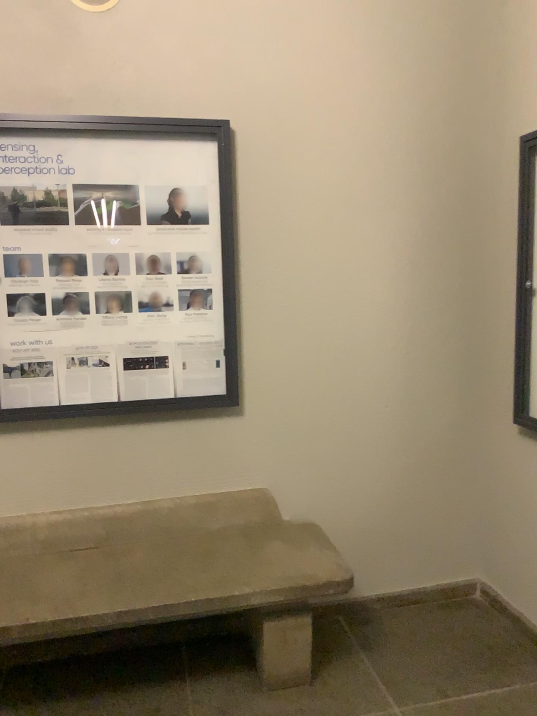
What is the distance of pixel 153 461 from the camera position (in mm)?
2422

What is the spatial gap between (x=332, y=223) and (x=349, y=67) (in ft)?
2.07

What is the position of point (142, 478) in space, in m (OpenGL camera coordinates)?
(-0.51, -0.52, -2.42)

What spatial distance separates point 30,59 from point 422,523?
249 cm

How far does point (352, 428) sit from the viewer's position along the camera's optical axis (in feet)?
8.46

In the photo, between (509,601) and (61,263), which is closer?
(61,263)

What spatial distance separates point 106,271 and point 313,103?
1.07m

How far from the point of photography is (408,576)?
107 inches

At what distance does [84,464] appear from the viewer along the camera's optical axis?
7.75ft

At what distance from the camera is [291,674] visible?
2.15 metres

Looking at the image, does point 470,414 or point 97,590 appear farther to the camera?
point 470,414

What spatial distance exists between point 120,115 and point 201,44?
0.42 metres

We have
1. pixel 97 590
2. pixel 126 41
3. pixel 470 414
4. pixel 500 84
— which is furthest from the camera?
pixel 470 414

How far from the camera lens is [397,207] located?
2520 millimetres

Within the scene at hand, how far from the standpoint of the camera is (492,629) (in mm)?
2467

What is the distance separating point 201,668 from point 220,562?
1.55ft

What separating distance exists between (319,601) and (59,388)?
1.25 meters

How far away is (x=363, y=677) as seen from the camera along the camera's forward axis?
220 cm

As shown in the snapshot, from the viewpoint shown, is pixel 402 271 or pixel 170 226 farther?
pixel 402 271

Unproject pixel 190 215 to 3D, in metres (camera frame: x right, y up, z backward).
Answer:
(-0.31, 0.53, -2.34)

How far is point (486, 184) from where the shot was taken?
8.30 feet

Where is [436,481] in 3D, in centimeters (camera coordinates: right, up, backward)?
(77, -59, -269)

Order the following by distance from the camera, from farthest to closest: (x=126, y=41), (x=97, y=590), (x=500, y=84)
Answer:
(x=500, y=84), (x=126, y=41), (x=97, y=590)
